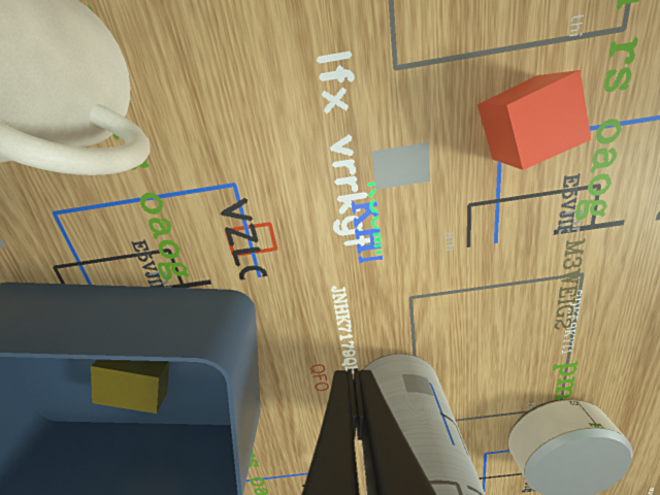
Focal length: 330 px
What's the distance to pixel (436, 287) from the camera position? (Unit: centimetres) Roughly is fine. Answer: 24 centimetres
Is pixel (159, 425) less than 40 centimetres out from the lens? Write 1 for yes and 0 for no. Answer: 1
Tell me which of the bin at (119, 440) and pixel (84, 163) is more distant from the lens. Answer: the bin at (119, 440)
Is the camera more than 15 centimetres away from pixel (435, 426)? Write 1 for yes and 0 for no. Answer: 1
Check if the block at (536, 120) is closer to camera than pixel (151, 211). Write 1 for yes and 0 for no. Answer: 1
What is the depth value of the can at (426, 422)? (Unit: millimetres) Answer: 203 millimetres
